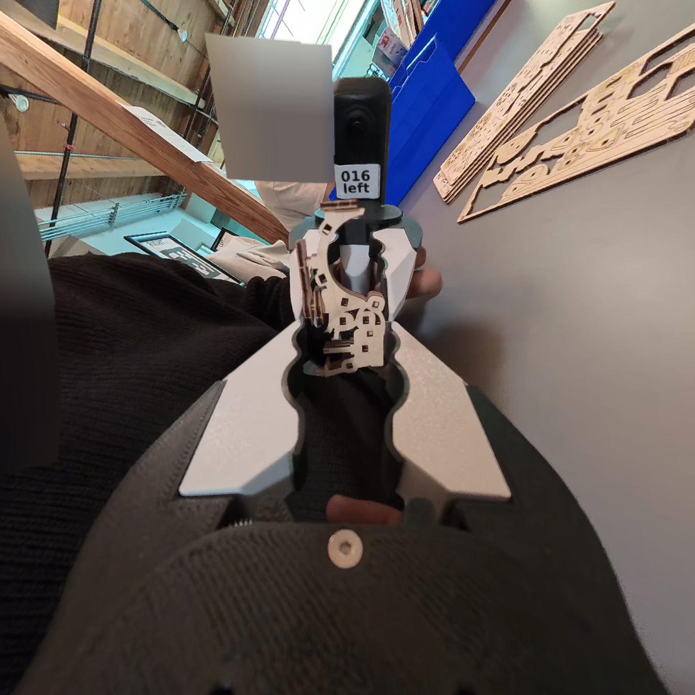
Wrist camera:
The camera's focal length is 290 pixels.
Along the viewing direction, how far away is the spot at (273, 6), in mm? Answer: 4429 mm
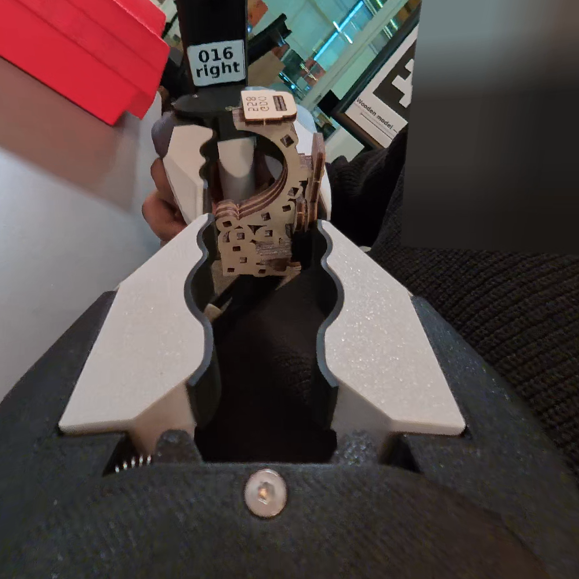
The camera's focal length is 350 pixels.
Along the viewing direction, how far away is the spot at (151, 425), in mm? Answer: 65 mm
